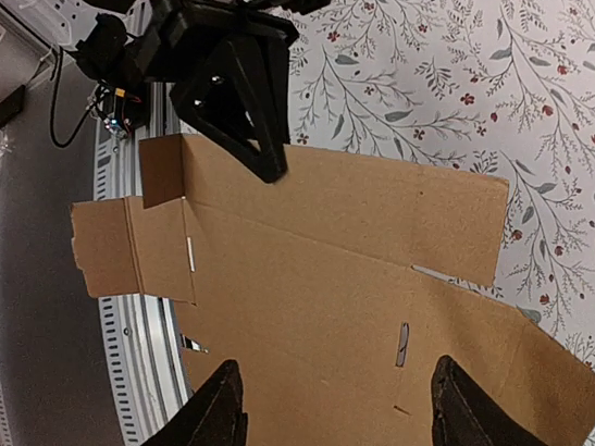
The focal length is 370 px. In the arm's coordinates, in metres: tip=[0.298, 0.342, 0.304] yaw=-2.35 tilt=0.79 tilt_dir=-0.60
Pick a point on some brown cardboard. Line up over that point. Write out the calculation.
Brown cardboard: at (288, 275)
Where the gripper would land: (369, 347)
Error right in the image: about -0.046 m
Error up in the image: about 0.041 m
Image right, in the arm's axes = (cos(yaw), sin(yaw)) = (cos(-2.35), sin(-2.35)) = (-0.703, -0.711)
Image up, in the arm's axes = (-sin(yaw), cos(yaw)) = (0.711, -0.703)
Move = error right * image right + error up * image up = -0.046 * (-0.703, -0.711) + 0.041 * (0.711, -0.703) = (0.061, 0.004) m
New position = tip + move = (0.298, 0.342) + (0.061, 0.004) = (0.359, 0.346) m
Length of the move = sqrt(0.061^2 + 0.004^2) = 0.061 m
Lined up before moving (within 0.02 m)? 0.061 >= 0.02, so no
